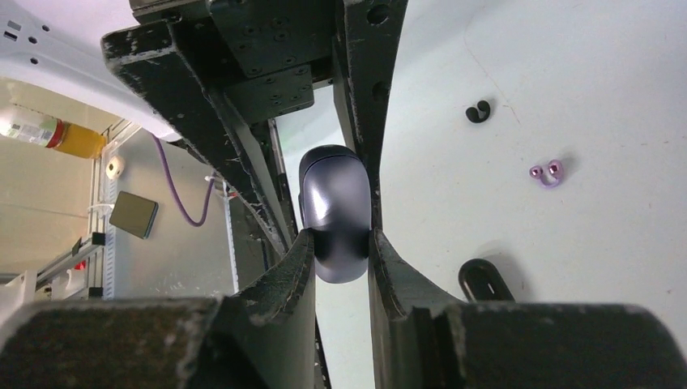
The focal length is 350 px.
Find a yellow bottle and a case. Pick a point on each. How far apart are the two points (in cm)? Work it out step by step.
Yellow bottle: pixel (57, 134), depth ≈ 80.3 cm
Case: pixel (334, 194), depth ≈ 13.4 cm
Gap in the image plane ≈ 68.5 cm
Depth gap = 80.3 - 13.4 = 66.9 cm
Straight-line distance = √(gap in the image plane² + depth gap²) = √(68.5² + 66.9²) = 95.7 cm
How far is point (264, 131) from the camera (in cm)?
57.7
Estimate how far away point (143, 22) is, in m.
0.106
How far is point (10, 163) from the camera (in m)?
1.129
